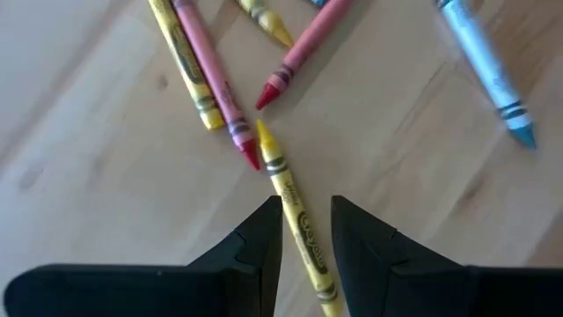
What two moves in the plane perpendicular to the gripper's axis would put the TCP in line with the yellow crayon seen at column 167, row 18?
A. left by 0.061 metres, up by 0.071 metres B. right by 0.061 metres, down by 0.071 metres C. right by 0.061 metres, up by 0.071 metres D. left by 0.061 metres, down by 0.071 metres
A.

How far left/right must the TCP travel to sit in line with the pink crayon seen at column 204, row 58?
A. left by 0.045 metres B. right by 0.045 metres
A.

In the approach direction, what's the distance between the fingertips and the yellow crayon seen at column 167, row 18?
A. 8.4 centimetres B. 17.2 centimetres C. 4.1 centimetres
C.

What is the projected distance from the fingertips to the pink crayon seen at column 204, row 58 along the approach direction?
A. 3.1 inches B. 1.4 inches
B.

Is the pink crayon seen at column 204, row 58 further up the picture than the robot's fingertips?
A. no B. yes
B.

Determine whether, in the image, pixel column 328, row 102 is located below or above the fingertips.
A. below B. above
B.

